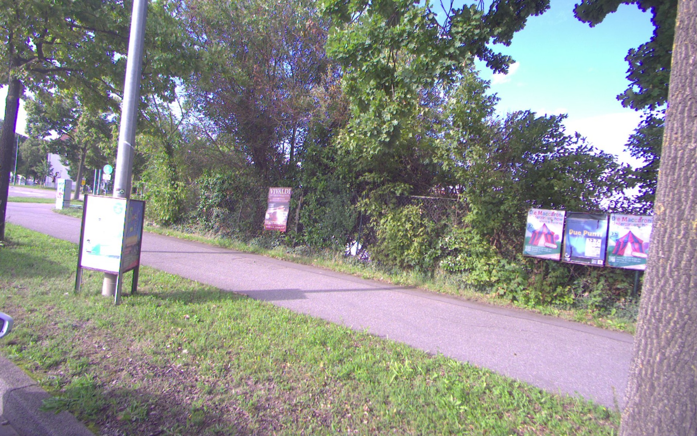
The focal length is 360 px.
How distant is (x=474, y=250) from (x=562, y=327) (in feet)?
6.82

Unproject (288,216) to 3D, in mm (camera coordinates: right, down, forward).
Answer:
(-1698, -297, 9871)

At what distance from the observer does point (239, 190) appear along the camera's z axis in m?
11.0

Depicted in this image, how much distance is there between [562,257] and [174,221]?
38.1 feet

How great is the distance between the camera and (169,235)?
38.7 feet

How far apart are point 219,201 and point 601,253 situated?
10.00m

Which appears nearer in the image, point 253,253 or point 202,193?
point 253,253

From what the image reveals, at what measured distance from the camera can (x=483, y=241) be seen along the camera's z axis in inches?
277

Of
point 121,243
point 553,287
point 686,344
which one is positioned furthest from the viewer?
point 553,287

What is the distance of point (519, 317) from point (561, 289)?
1.06 m

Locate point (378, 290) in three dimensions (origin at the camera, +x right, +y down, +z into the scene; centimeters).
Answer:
(52, 113, 667)

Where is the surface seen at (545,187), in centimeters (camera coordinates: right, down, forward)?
(375, -74, 687)

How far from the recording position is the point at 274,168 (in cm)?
1088

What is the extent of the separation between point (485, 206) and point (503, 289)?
5.03ft

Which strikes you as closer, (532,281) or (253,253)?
(532,281)

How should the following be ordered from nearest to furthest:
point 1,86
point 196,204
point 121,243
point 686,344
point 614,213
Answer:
point 121,243 < point 686,344 < point 614,213 < point 1,86 < point 196,204

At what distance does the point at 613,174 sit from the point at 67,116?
34.1 metres

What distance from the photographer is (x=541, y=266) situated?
665 cm

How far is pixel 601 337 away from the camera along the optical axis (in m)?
5.11

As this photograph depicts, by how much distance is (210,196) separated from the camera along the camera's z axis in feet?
38.0

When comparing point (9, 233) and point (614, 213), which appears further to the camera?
point (9, 233)

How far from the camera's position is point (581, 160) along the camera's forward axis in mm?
6412

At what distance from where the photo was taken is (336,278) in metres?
7.54
